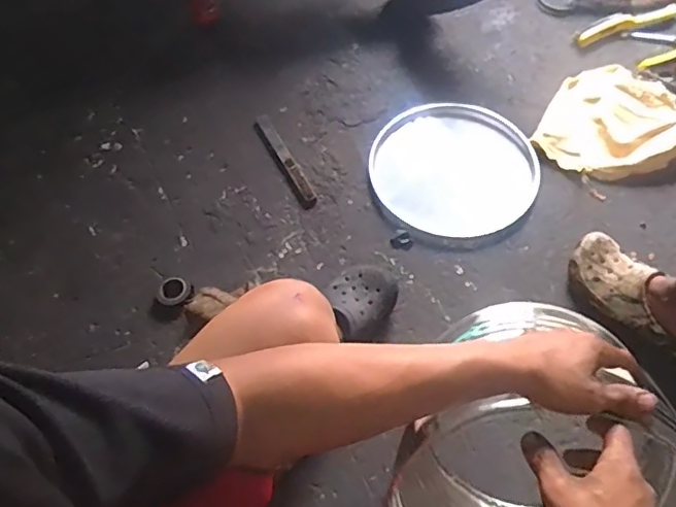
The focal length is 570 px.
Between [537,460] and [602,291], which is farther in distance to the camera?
[602,291]

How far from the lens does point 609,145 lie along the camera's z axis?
1082 mm

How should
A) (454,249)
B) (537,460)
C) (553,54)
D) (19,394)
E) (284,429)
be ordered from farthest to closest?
(553,54) → (454,249) → (537,460) → (284,429) → (19,394)

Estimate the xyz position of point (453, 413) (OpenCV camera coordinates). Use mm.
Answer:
(101, 139, 498)

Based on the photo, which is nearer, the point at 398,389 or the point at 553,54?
the point at 398,389

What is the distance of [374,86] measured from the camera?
1.191 metres

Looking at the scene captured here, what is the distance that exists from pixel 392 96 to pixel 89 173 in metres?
0.612

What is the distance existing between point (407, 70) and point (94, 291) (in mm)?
773

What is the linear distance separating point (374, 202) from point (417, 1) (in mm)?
441

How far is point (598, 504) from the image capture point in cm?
39.1

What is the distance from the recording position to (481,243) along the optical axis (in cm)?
100.7

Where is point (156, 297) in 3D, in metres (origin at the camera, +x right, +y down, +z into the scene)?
(-0.304, 0.073, 0.959)

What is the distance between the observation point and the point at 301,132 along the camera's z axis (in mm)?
1134

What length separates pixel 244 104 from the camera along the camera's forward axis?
1.177 m

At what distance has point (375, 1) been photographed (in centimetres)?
131.2

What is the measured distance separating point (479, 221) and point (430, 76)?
1.249 feet

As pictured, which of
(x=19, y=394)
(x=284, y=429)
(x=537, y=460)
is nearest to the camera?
(x=19, y=394)

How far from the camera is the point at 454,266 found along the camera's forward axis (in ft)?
3.240

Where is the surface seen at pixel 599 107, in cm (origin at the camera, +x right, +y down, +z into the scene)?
(51.6, -28.8, 113.4)

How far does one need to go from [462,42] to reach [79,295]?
933mm

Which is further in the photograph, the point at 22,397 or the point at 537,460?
the point at 537,460

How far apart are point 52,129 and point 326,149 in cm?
54.1

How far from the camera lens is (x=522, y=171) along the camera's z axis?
1.065m
